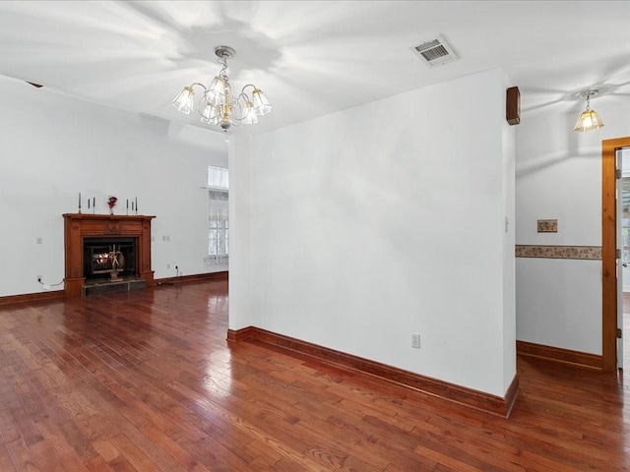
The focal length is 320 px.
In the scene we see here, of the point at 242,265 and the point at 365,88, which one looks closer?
the point at 365,88

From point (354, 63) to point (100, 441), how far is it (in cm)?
294

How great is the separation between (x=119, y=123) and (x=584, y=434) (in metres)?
8.76

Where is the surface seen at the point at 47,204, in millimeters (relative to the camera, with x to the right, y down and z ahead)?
(-5110, -612, 6184)

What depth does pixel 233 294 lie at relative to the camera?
383cm

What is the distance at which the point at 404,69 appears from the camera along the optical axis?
7.60 ft

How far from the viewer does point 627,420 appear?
225cm

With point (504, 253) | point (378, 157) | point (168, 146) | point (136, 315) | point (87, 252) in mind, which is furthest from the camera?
point (168, 146)

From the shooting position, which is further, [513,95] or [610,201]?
[610,201]

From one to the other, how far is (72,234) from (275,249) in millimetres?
5109

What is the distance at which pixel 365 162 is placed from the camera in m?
2.95

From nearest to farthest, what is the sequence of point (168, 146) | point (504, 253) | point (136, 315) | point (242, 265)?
point (504, 253) → point (242, 265) → point (136, 315) → point (168, 146)

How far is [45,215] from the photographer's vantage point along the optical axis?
242 inches

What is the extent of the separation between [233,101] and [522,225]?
3181 millimetres

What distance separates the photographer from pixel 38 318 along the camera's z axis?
15.6ft

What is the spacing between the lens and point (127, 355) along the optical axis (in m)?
3.36

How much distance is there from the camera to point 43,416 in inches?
88.5

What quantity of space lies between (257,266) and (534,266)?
3054mm

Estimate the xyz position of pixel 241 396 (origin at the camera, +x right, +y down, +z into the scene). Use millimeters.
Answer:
(-576, 1265, 2541)

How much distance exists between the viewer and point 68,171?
645 centimetres

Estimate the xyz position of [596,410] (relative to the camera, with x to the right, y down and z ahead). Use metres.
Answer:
(2.06, 1.28, 2.37)

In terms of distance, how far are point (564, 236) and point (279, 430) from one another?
3.26 meters

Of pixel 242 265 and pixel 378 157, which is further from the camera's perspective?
pixel 242 265
